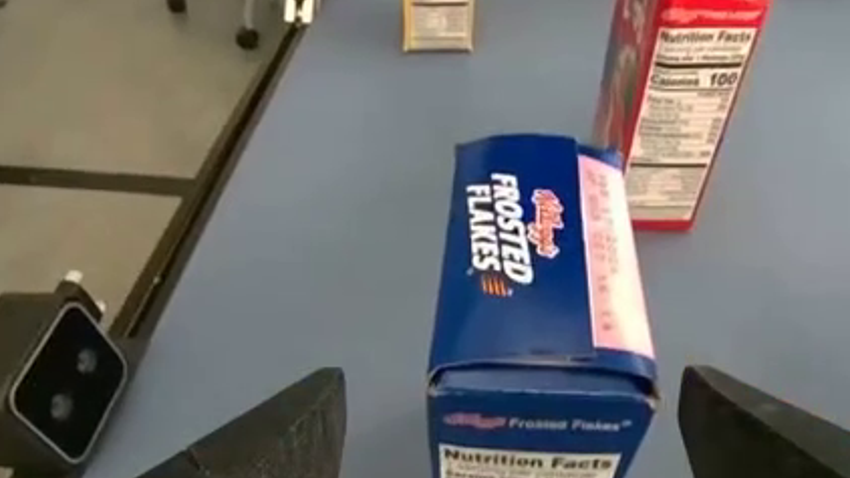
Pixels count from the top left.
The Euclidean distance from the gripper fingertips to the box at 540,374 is 1.2 cm.
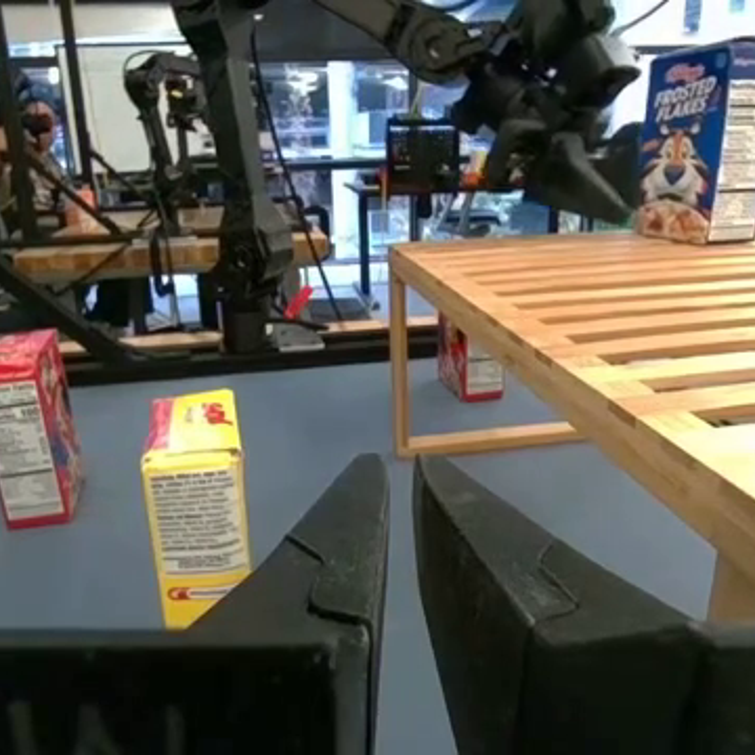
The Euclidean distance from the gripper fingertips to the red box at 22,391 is 39.2 cm.
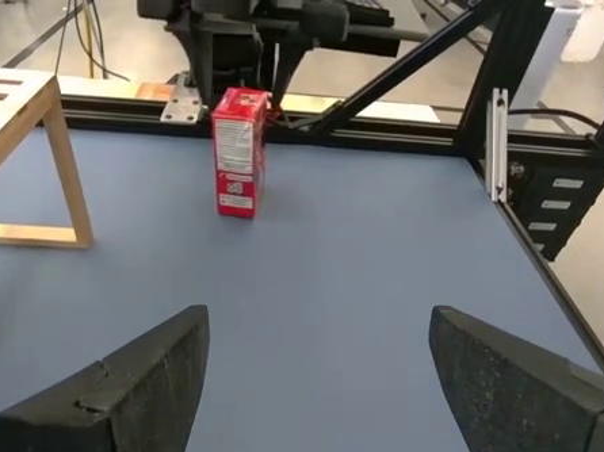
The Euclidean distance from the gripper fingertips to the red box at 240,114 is 33.6 cm.
